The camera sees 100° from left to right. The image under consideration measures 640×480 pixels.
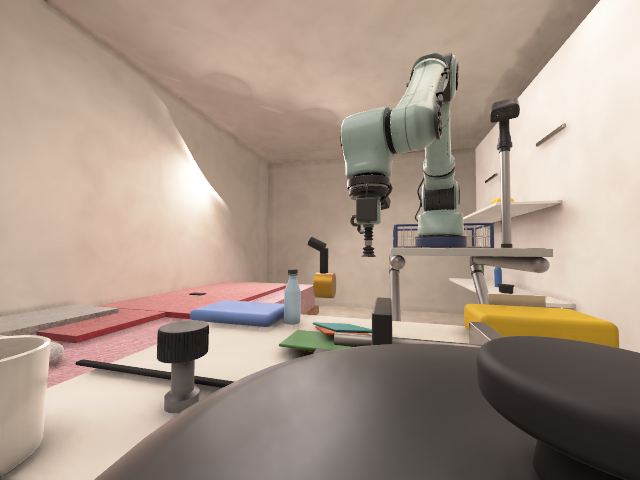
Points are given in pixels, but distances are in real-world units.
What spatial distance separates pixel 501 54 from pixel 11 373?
10.267 ft

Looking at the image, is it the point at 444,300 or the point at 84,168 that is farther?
the point at 444,300

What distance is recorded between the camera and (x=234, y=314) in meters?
0.627

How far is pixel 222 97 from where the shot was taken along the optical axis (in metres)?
2.875

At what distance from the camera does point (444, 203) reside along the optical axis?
92.0 cm

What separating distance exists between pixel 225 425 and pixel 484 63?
3.112 metres

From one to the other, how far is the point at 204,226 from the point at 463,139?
380.0cm

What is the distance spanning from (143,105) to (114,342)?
2.183 meters

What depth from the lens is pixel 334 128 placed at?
11.743 feet

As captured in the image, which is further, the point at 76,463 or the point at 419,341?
the point at 419,341

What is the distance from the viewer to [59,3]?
1.790 metres

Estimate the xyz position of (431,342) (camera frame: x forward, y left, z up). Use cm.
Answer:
(32.2, -13.5, -12.4)

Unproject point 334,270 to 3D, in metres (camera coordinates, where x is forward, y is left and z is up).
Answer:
(4.670, -0.254, -0.534)

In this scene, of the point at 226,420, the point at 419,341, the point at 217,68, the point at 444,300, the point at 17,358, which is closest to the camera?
the point at 226,420

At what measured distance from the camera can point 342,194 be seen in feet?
15.394

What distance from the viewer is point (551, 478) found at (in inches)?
2.59

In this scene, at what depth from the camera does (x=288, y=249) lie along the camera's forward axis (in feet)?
16.077

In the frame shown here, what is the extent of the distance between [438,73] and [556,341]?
0.556 meters

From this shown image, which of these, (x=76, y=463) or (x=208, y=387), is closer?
(x=76, y=463)

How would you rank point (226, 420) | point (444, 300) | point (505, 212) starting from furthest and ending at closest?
point (444, 300) → point (505, 212) → point (226, 420)

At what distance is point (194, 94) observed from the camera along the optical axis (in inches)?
111.20

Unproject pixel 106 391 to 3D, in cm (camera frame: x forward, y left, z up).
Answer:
(33.1, 26.4, -18.8)

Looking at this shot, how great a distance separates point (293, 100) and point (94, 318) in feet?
8.614
